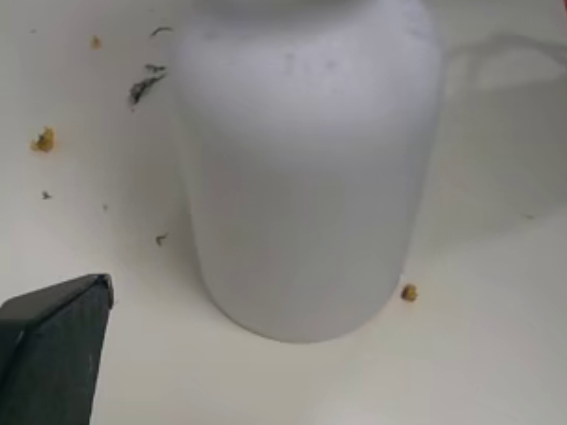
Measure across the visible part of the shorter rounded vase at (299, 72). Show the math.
Physical size ≈ 7.0 cm
Edge pixels: (173, 44), (440, 105)
Apparent size = √((440 − 173)² + (105 − 44)²) = 274 px
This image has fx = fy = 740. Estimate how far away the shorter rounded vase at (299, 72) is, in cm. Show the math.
Distance = focal length × physical size ÷ apparent size = 740 × 7.0 ÷ 274 = 18.9 cm
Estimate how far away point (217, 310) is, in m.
0.255
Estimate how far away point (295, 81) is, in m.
0.169
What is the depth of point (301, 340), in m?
0.244
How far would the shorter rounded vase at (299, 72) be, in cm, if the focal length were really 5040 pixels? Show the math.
Distance = focal length × physical size ÷ apparent size = 5040 × 7.0 ÷ 274 = 128.8 cm
